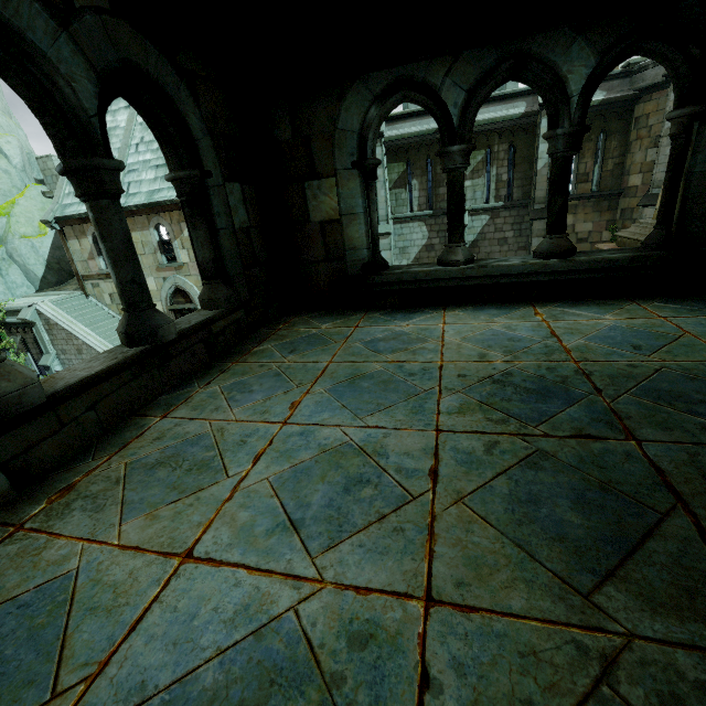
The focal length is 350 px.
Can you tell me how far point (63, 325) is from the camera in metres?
17.3

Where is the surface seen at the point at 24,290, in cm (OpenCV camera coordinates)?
(-2005, -381, 2156)

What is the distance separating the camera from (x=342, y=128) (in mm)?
3551

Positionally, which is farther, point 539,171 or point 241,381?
point 539,171

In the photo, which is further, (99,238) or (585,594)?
(99,238)

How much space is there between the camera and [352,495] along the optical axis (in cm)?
147

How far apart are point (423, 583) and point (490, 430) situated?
882 mm

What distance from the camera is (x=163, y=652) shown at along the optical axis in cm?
100

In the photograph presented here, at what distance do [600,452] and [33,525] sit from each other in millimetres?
2482

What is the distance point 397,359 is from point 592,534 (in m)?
1.70

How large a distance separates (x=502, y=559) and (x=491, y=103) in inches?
767

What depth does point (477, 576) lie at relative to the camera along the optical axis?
110 cm

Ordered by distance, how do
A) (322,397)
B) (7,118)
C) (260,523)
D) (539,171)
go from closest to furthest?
(260,523), (322,397), (539,171), (7,118)

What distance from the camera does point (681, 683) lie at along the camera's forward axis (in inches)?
32.3

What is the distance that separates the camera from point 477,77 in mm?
3125

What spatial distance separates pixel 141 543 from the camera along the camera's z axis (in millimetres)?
1372

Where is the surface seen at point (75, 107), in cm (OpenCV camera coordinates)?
(-158, -139, 201)

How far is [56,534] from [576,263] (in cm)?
426

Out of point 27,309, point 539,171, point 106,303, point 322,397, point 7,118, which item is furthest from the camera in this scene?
point 7,118

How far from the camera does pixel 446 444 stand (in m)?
1.72

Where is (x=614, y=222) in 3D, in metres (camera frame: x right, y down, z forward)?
(12.00, -5.99, 16.17)

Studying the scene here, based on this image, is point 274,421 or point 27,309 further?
point 27,309

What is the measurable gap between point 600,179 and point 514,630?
66.3 feet
